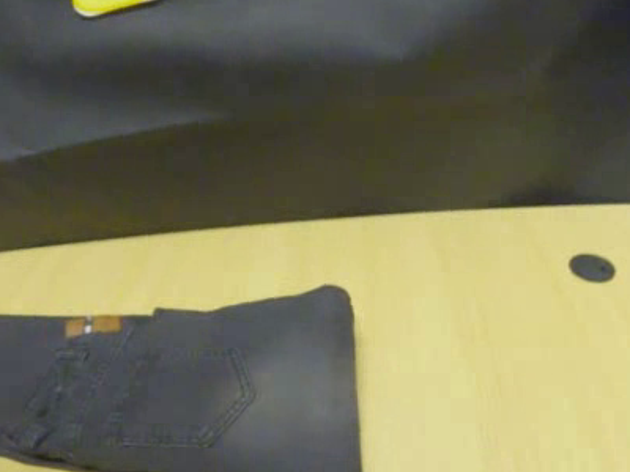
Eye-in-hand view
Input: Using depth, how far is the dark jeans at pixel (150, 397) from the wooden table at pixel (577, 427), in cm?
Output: 34.1
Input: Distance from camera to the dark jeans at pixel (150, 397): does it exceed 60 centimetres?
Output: nope
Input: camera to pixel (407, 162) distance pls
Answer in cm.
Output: 58.6
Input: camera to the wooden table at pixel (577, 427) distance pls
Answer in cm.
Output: 31.4
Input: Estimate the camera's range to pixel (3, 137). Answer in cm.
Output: 59.6
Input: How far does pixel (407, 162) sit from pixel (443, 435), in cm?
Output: 36.3
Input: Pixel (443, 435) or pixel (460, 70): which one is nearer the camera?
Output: pixel (443, 435)
